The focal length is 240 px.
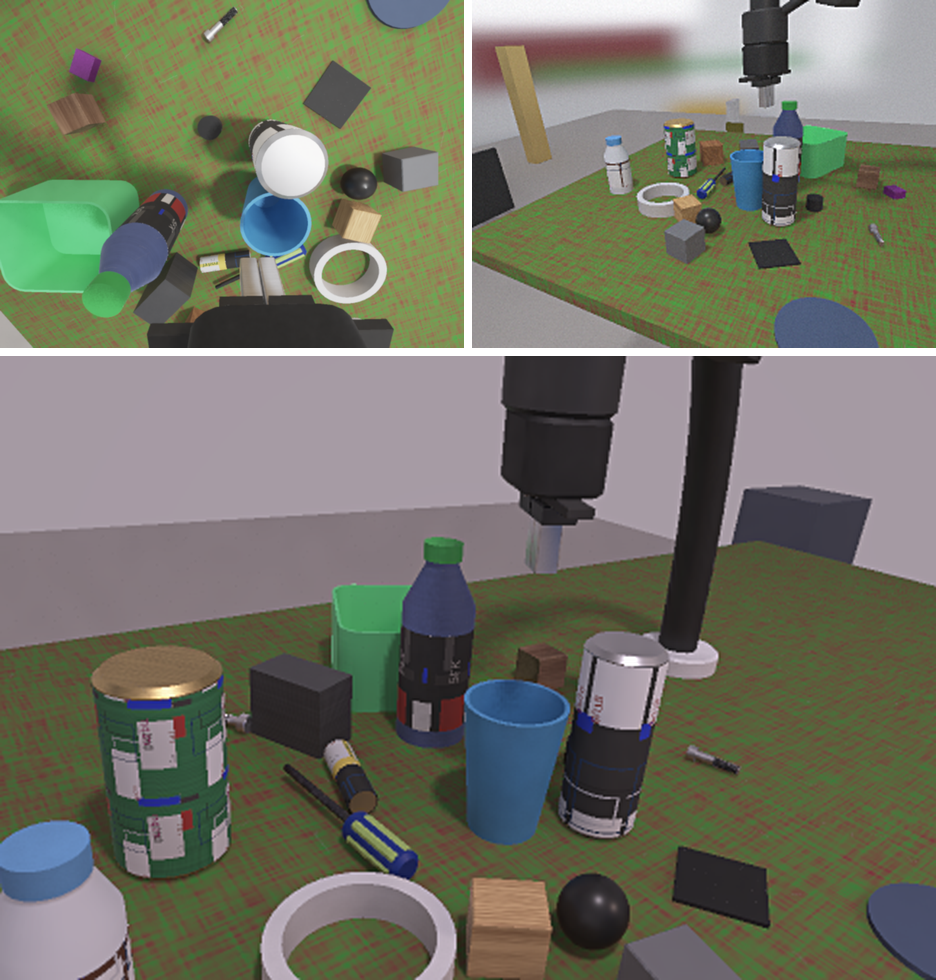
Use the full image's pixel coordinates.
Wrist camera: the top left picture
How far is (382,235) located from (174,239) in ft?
0.916

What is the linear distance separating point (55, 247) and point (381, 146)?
0.466 meters

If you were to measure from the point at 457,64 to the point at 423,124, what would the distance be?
0.070 m

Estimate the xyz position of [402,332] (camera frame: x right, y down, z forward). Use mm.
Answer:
(266, 248, 377)

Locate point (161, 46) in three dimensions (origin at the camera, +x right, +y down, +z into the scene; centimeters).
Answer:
(-8.1, -14.7, 27.6)

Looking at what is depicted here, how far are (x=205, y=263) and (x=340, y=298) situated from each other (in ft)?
0.633

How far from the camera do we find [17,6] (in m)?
0.269

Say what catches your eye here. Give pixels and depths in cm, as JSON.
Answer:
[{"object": "can", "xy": [287, 159], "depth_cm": 17.2}, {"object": "battery", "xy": [222, 261], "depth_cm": 32.9}, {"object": "screwdriver", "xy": [279, 261], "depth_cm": 32.2}, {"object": "cap", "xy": [209, 127], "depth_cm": 27.8}, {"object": "cup", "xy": [273, 222], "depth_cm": 28.8}, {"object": "block", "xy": [356, 221], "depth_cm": 28.9}]

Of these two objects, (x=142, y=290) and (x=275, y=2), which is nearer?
(x=275, y=2)

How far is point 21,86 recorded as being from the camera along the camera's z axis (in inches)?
11.52

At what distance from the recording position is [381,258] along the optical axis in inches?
12.40

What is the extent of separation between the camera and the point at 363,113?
0.952 ft

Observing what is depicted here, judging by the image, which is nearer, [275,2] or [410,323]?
[275,2]

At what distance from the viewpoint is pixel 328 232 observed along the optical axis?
334 mm

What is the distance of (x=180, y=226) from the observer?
0.952 ft

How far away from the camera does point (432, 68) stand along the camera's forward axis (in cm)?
27.5

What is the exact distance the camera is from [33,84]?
0.292 m

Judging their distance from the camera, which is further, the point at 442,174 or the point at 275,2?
the point at 442,174
